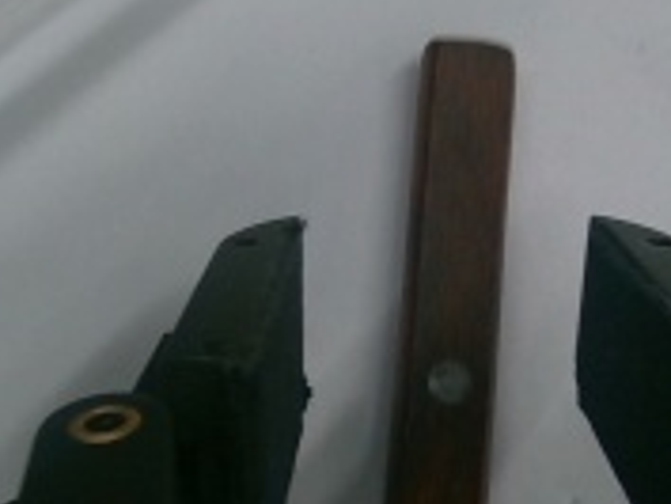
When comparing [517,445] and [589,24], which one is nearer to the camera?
[517,445]

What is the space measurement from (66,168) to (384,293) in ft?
0.190

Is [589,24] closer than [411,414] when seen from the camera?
No

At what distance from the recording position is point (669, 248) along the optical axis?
8.9cm

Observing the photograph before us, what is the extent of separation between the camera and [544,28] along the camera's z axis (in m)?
0.153

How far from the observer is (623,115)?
0.147 metres

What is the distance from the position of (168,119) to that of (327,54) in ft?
0.102

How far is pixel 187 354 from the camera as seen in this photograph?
73 mm

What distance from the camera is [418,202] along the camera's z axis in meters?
0.132

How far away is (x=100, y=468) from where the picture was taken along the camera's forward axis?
6.4cm

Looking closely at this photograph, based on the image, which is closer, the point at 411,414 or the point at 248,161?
the point at 411,414

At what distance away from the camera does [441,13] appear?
154 mm

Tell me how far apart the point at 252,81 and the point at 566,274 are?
2.55 inches

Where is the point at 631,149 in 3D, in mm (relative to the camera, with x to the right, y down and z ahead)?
(53, -18, 144)

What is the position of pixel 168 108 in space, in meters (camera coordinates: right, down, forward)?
(-0.029, -0.025, 0.146)

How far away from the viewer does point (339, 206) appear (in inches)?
5.47

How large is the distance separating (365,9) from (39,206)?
0.225ft

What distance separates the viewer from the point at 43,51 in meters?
0.150

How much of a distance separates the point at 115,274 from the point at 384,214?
0.045m

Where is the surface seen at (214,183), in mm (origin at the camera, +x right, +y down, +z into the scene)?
(-20, -12, 140)
